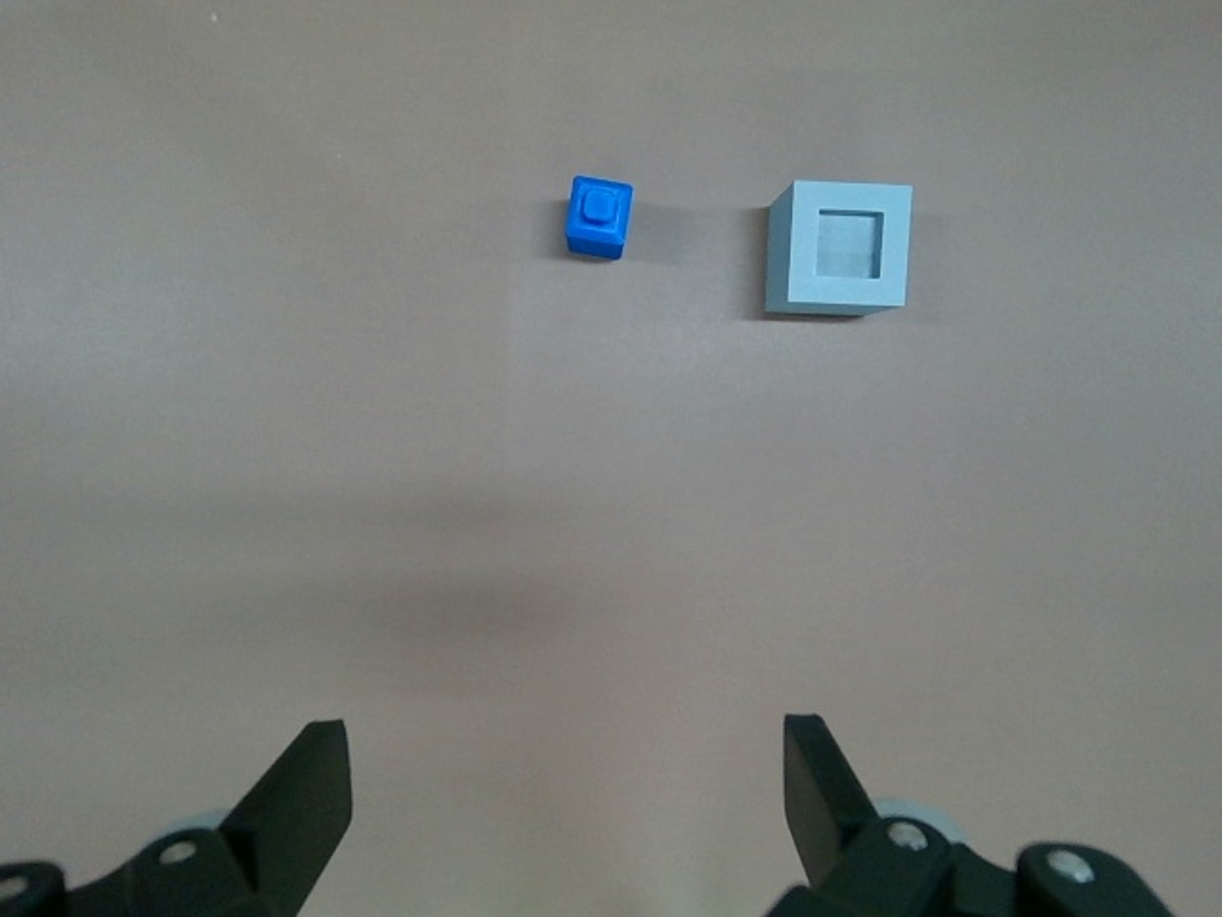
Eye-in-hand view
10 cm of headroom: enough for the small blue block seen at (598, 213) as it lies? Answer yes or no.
Yes
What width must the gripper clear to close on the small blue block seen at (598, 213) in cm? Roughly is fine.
5 cm
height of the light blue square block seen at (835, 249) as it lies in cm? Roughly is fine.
7 cm
